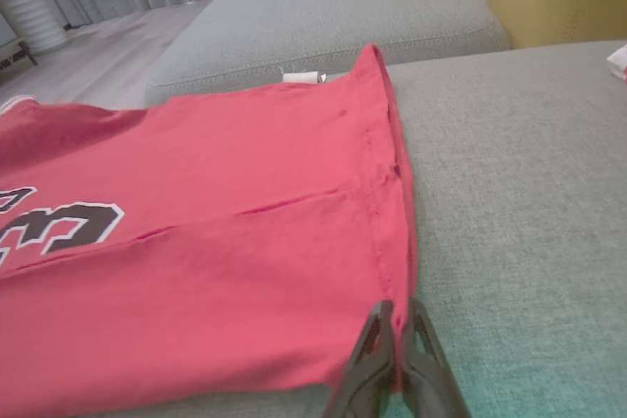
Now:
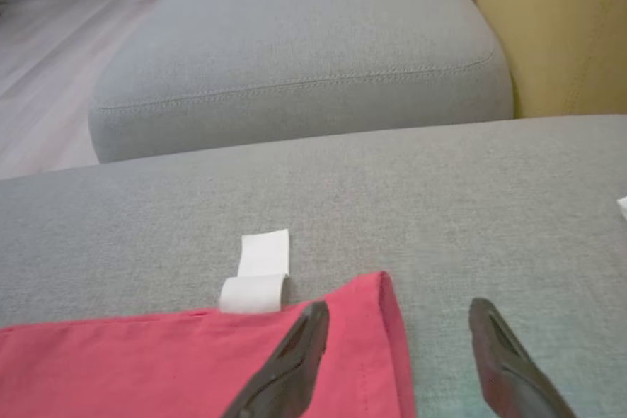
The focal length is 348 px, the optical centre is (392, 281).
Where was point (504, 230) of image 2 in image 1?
[517, 85]
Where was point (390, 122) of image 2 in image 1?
hidden
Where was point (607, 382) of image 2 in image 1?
[611, 144]
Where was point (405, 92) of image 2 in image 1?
[420, 57]
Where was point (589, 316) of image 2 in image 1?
[591, 117]
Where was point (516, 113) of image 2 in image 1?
hidden
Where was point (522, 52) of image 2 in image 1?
[519, 22]
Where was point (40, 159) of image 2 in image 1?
hidden
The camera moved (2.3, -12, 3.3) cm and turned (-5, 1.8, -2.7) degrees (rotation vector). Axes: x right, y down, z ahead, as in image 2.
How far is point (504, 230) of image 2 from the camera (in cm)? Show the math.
Same point in image 1: (517, 85)
Lens distortion: small
Corrected for the turn = (517, 85) rotated by (5, -1.8, 2.7) degrees = (521, 52)
Shift in y = 52 - 230 = -178 px
Pixels from centre = 52 - 281 = -229 px
Depth = (focal length · move down - pixels from centre · move ahead) / shift = (348 · (-12) - (-229) · 3.3) / (-178) = (-4176 - (-755.7)) / (-178) = -3420.3 / (-178) = 19.2 cm
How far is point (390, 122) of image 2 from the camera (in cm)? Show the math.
Same point in image 1: hidden, so can't triangulate
Estimated depth ≈ 42.1 cm
